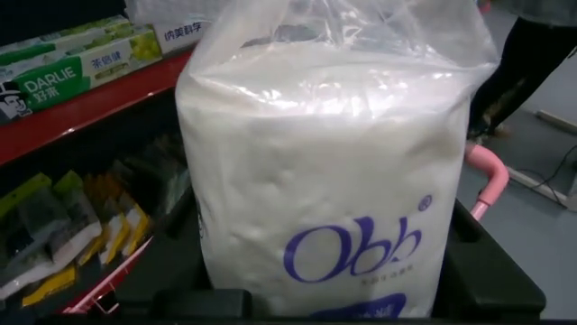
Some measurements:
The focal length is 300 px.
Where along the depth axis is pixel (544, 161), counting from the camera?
168.4 centimeters.

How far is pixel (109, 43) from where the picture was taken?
43.5 centimeters.

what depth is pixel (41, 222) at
64.1 centimeters.

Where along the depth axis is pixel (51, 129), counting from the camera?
41.7 centimeters.

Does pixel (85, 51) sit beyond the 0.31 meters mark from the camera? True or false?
True.

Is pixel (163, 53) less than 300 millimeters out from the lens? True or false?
False.

